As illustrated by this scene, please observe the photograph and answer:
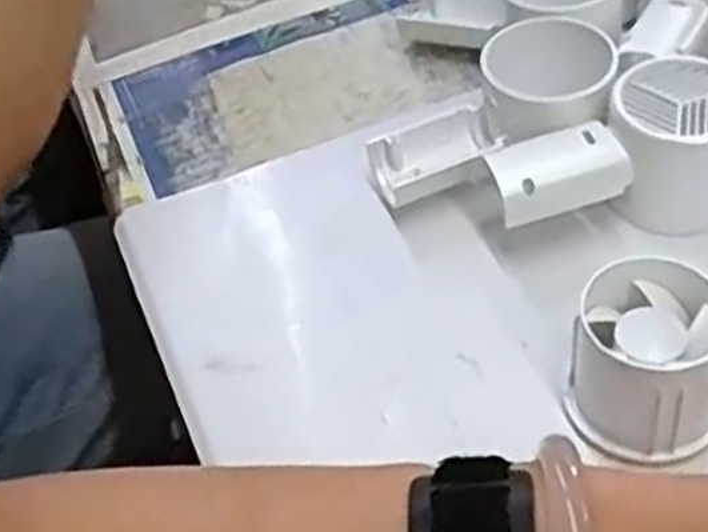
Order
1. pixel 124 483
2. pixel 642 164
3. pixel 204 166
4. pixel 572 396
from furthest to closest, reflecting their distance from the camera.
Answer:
pixel 204 166 → pixel 642 164 → pixel 572 396 → pixel 124 483

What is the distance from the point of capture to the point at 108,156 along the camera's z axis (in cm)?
50.6

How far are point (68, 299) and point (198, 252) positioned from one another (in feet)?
0.877

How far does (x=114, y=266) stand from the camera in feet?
2.190

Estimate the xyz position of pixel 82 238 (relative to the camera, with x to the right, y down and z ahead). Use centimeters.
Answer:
(-19.5, -2.1, 73.0)

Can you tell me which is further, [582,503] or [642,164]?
[642,164]

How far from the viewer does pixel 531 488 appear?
28.9 centimetres

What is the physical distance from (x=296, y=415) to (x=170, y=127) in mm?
186

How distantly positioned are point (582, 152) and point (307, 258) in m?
0.127

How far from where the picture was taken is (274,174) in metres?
0.480

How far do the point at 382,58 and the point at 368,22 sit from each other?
3.8 cm

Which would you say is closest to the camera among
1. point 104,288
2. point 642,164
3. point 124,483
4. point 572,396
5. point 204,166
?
point 124,483

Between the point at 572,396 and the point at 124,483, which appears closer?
the point at 124,483

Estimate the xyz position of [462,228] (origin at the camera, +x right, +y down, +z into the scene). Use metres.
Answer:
(0.048, -0.017, 0.443)

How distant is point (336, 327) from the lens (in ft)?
1.382

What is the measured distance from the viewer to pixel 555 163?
0.409 meters

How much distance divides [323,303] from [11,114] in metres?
0.166

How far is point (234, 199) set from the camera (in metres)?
0.466

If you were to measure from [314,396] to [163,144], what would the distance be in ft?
0.557

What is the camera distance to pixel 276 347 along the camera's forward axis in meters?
0.414

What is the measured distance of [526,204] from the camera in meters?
0.408

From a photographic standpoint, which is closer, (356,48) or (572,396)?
(572,396)

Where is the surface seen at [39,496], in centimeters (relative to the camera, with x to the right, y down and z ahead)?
(-9.5, 6.9, 31.5)
